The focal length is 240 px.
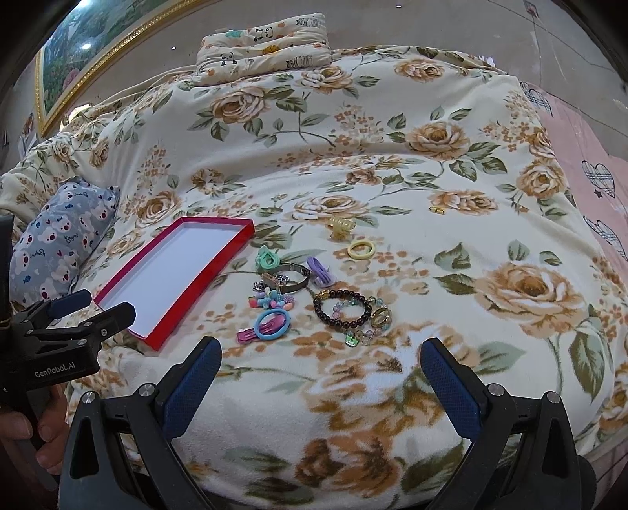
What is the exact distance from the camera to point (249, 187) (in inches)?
23.94

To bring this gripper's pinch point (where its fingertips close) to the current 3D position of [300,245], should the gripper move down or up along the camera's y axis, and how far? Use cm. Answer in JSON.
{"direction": "up", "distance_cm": 7.4}

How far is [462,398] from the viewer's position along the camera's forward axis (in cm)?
6.5

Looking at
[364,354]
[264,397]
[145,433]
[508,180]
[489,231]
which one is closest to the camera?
[145,433]

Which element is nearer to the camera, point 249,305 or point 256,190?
point 249,305

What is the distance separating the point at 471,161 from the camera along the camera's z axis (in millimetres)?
517

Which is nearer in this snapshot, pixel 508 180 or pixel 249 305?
pixel 249 305

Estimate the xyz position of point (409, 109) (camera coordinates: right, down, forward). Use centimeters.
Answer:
(26.1, -45.9, 54.9)

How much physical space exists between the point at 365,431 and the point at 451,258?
246mm

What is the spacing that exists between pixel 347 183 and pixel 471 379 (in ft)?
1.729

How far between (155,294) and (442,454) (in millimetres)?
436

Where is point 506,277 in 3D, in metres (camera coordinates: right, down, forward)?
(0.245, 0.011, 0.246)

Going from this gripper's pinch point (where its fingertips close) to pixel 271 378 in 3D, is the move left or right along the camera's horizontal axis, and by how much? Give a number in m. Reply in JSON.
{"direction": "left", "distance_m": 0.042}

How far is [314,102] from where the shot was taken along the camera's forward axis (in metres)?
0.559

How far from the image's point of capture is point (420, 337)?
0.209 m

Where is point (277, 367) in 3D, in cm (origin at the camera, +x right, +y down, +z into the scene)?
(-3.7, 9.0, 20.6)

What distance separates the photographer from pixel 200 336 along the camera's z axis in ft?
0.875

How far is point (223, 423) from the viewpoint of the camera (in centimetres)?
16.5

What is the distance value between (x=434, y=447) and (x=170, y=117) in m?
0.904

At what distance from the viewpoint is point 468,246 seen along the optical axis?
1.000 ft

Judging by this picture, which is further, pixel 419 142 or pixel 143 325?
pixel 419 142

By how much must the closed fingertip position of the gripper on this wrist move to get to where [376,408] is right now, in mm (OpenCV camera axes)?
(45, 75, 36)

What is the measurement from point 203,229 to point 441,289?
18.31 inches

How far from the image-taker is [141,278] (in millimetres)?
372

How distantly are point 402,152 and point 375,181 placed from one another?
16.8 centimetres

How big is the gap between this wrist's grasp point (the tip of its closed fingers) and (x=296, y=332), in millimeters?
122

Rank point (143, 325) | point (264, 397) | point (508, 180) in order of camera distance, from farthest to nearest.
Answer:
point (508, 180), point (143, 325), point (264, 397)
